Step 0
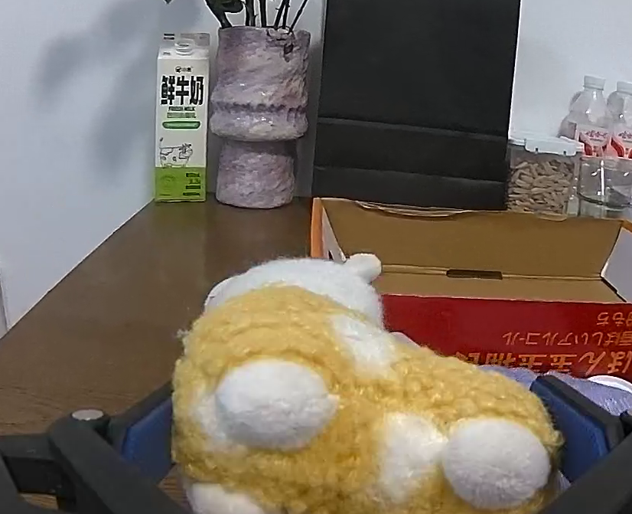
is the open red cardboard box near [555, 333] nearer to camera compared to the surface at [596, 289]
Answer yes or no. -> yes
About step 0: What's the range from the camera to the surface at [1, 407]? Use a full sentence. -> The z-distance from the camera to the surface at [1, 407] is 12.4 inches.
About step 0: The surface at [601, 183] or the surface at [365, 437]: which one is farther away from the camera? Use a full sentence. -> From the camera's viewpoint, the farther of the surface at [601, 183] and the surface at [365, 437] is the surface at [601, 183].
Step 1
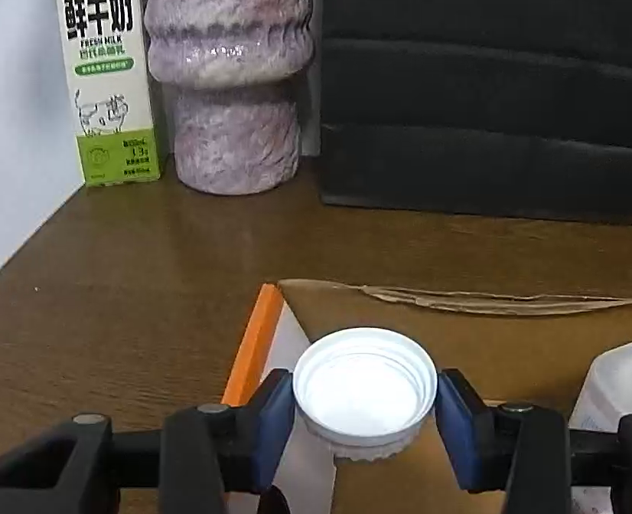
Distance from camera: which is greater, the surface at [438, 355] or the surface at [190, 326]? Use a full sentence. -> Between the surface at [438, 355] and the surface at [190, 326], the one lying at greater depth is the surface at [190, 326].
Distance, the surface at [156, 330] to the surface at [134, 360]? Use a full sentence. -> A string stretched from the surface at [156, 330] to the surface at [134, 360] would measure 1.1 inches.
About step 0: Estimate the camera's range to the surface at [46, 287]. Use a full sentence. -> The surface at [46, 287] is at a depth of 38.0 inches.
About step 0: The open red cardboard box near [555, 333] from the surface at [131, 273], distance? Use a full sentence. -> The open red cardboard box near [555, 333] and the surface at [131, 273] are 15.2 inches apart.
